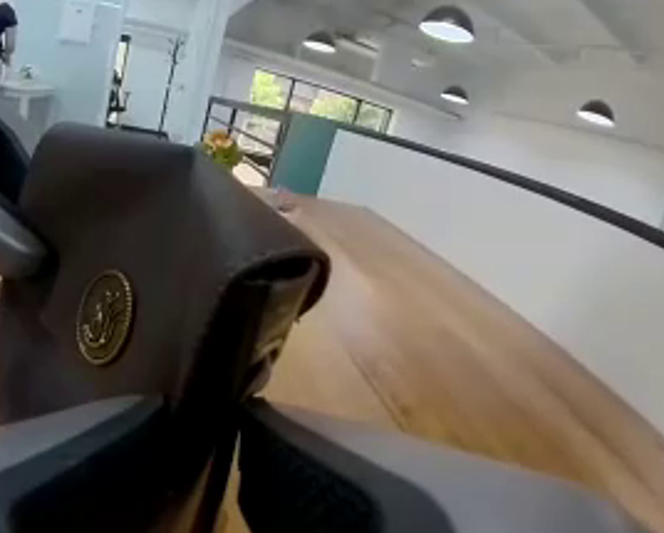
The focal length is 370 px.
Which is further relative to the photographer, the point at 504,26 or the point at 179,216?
the point at 504,26

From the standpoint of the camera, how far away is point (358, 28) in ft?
17.256

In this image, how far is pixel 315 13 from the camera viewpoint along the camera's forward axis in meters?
4.974

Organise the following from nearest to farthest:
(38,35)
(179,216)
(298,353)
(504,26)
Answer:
(179,216), (298,353), (38,35), (504,26)

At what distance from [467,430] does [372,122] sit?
6.010 metres

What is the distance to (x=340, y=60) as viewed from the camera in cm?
533.7

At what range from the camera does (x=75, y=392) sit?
0.401 feet

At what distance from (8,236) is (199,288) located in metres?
0.100

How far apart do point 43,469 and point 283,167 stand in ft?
6.631

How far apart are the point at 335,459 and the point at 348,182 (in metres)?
1.284

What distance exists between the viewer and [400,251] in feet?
2.848

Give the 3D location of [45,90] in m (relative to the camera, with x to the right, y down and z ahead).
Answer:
(-2.476, -1.565, 2.438)

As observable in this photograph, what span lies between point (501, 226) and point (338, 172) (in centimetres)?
70.6

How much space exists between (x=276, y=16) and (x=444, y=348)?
5689 mm

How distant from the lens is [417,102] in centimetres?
593.2

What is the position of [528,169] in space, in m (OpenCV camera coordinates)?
(3.116, -1.401, 5.754)

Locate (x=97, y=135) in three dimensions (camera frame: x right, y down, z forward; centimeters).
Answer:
(-9.4, -5.4, 12.6)

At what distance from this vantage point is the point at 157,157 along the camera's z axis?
0.124 meters

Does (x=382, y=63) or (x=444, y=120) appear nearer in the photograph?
(x=382, y=63)

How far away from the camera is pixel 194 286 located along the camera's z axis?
4.10 inches

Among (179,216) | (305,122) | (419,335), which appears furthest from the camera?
(305,122)

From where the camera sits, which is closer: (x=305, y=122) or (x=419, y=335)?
(x=419, y=335)

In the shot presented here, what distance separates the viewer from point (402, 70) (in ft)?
18.238
